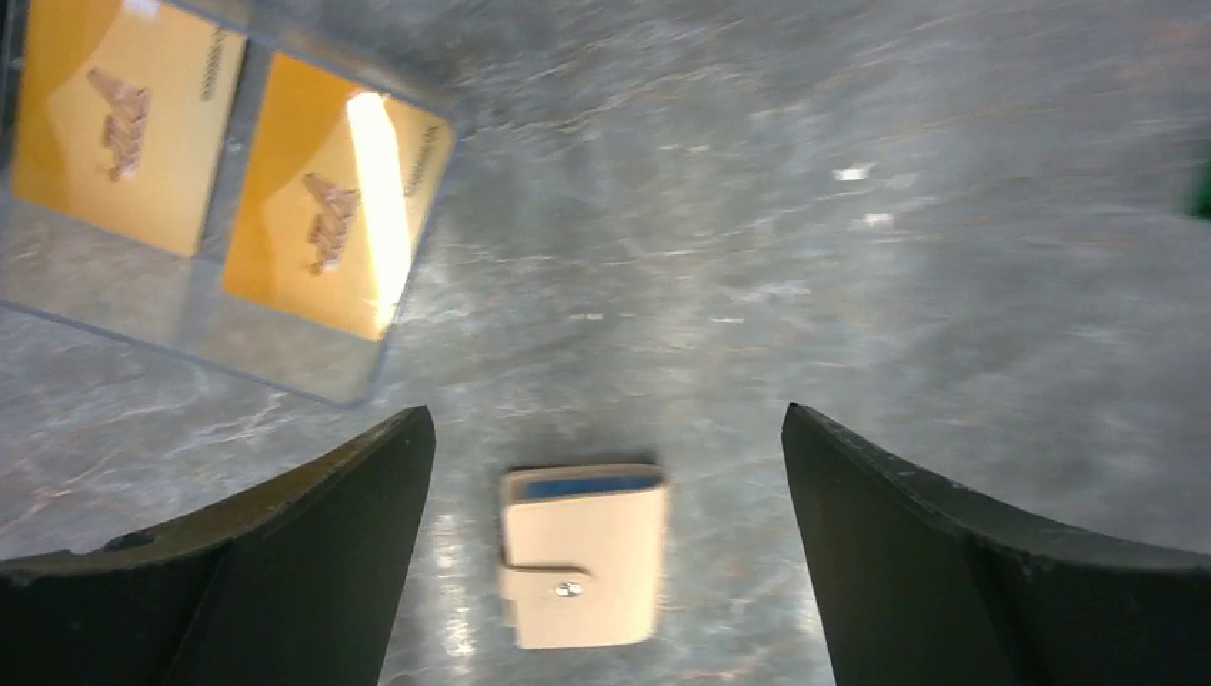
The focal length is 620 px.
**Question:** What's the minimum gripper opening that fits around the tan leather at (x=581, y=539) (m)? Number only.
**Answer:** 0.08

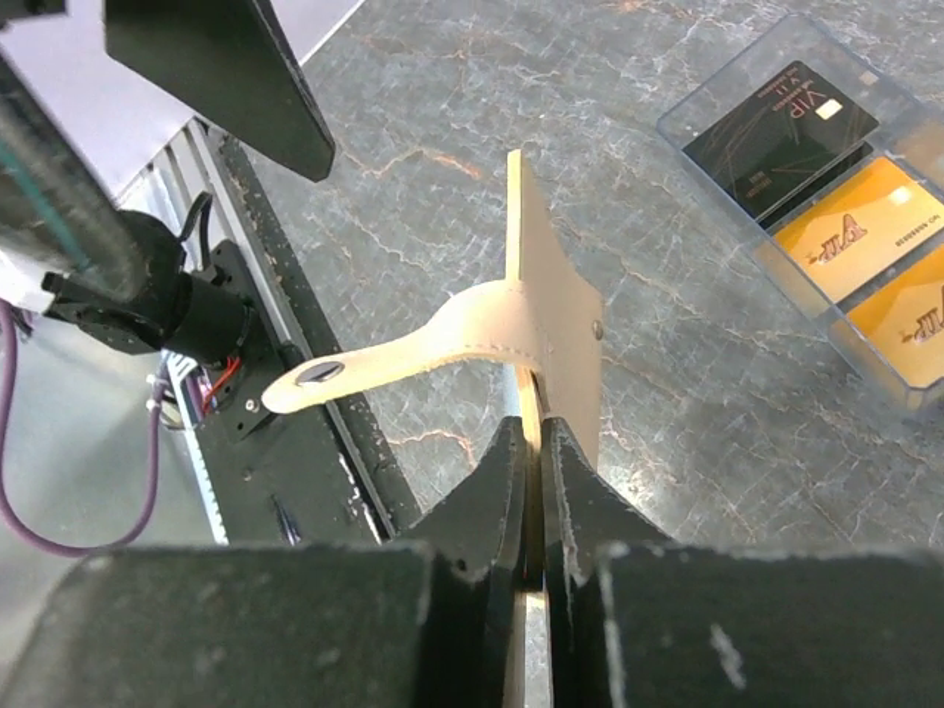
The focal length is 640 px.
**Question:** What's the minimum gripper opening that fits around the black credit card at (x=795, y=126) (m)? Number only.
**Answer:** 0.08

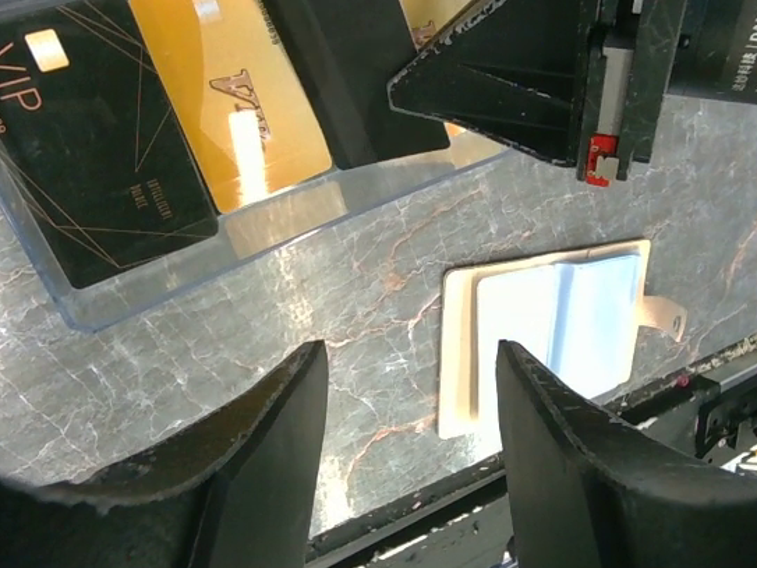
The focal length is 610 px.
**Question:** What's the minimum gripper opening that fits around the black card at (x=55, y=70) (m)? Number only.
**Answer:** 0.05

